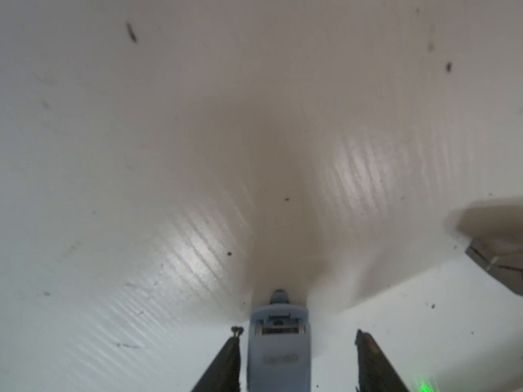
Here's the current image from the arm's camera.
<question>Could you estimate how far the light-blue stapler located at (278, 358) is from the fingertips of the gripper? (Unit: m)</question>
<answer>roughly 0.011 meters</answer>
